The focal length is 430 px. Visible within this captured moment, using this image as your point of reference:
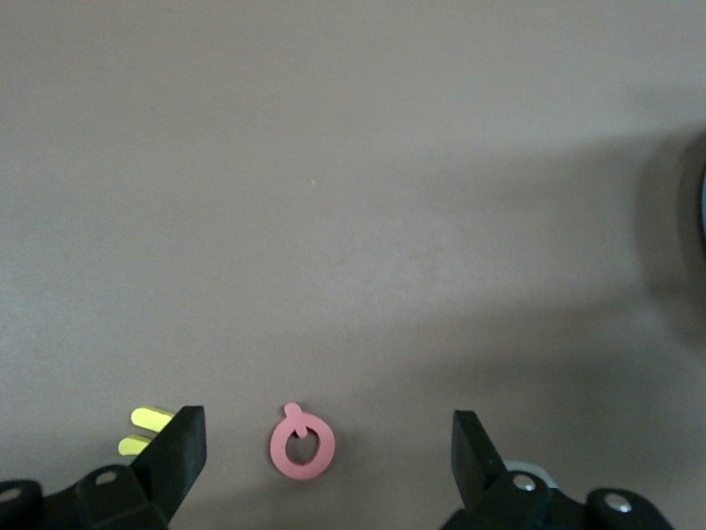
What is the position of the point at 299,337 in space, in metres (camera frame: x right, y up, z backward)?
(-0.031, -0.037, -0.232)

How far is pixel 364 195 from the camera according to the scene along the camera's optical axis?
254mm

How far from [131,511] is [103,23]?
0.267 metres

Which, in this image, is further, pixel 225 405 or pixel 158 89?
pixel 158 89

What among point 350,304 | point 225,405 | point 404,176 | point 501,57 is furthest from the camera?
point 501,57

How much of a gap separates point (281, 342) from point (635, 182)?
26.1 cm

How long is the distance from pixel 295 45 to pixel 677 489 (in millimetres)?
358

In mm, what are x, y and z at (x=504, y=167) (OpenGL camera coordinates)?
(96, 66, -275)

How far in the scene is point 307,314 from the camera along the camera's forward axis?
23.5 centimetres

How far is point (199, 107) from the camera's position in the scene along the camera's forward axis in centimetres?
24.5

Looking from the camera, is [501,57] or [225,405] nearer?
[225,405]

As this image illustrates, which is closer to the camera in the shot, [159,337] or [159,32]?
[159,337]

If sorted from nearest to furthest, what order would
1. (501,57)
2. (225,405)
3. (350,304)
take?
(225,405) < (350,304) < (501,57)

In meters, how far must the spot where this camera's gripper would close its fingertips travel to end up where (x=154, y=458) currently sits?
0.067

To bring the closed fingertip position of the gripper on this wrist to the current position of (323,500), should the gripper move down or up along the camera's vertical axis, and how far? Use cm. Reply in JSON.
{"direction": "down", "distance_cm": 5.7}

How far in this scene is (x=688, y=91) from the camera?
31.8cm

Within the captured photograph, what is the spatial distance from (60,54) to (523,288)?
299 millimetres

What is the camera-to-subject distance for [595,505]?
96 millimetres

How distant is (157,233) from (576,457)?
0.270 metres

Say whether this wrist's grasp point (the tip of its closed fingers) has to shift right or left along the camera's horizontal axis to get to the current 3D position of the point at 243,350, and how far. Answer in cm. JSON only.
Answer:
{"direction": "left", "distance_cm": 5.0}

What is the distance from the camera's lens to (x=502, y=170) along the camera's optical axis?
275mm

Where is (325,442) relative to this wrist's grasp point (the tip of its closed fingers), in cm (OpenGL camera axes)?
(-0.5, -2.6, -5.4)

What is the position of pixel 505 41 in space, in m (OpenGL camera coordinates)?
(0.103, 0.158, -0.294)

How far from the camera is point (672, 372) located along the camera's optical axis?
0.271 m

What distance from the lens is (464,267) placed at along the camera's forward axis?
10.14 inches

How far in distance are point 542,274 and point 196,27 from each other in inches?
10.19

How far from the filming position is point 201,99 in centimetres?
24.6
